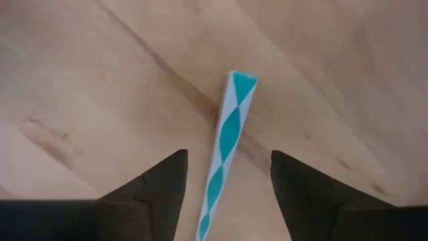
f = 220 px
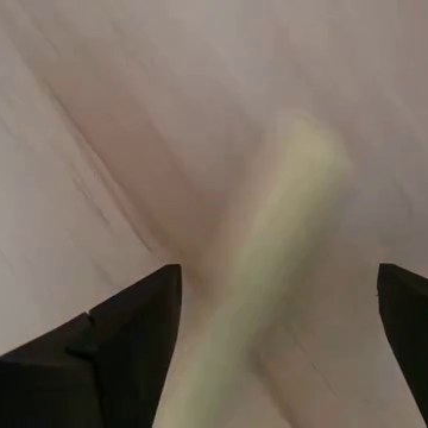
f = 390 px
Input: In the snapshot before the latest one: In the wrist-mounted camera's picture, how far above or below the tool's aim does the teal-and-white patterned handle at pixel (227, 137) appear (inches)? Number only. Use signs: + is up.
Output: +0.3
